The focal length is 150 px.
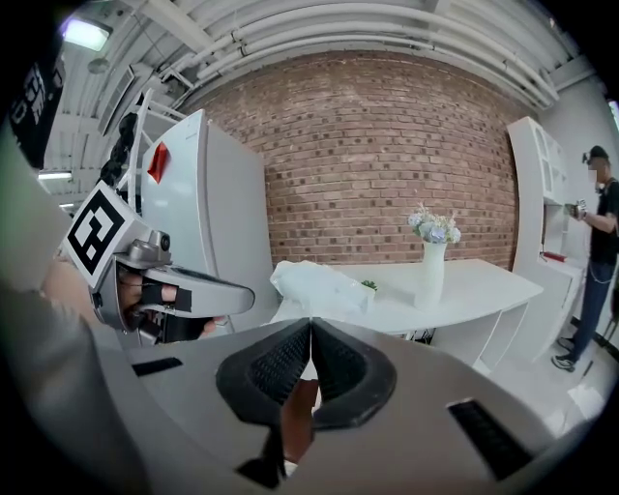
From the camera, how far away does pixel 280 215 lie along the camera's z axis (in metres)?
1.01

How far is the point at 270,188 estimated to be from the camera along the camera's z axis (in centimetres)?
99.0

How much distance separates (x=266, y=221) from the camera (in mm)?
963

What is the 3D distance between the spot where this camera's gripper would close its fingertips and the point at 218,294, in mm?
77

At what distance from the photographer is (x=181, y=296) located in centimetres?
9.0

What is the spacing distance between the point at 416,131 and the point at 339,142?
0.57m

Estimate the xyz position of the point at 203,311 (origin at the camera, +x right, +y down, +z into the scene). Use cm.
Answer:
(-9.2, 5.6, 10.2)

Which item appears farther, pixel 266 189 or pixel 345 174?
pixel 266 189

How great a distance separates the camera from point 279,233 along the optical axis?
1.04m

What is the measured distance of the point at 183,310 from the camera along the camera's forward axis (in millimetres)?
90

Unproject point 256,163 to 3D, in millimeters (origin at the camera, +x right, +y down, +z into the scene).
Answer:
(-344, -520, 818)

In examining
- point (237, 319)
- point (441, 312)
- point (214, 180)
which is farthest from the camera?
point (237, 319)

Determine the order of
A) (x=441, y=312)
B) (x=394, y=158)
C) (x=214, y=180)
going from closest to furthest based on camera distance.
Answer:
(x=441, y=312) → (x=214, y=180) → (x=394, y=158)

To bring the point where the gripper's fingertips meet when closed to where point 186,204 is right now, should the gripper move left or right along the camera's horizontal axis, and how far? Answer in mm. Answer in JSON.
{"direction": "left", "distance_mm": 446}

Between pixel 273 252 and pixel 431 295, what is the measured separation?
0.98 metres

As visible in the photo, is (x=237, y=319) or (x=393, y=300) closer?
(x=393, y=300)

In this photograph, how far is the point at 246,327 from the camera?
669 millimetres

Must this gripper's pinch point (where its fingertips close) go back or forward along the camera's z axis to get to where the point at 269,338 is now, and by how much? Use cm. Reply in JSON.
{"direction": "back", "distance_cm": 3.4}

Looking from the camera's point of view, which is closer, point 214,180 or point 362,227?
point 214,180

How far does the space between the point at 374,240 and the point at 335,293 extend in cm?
90.4

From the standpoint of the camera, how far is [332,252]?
998 mm

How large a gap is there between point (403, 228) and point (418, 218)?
1.774 ft

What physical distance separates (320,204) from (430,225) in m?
0.69

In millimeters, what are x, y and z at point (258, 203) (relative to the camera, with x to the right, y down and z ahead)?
(-328, -267, 860)

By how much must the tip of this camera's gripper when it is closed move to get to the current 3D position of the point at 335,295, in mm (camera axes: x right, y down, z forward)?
(28, -10, 16)

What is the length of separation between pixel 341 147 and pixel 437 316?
3.407 feet

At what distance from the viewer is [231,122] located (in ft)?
3.08
